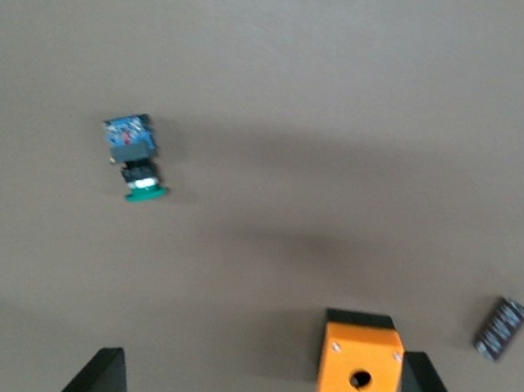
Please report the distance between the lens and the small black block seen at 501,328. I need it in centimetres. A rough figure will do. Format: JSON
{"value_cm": 48}

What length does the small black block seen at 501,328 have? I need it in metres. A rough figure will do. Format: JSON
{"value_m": 0.06}

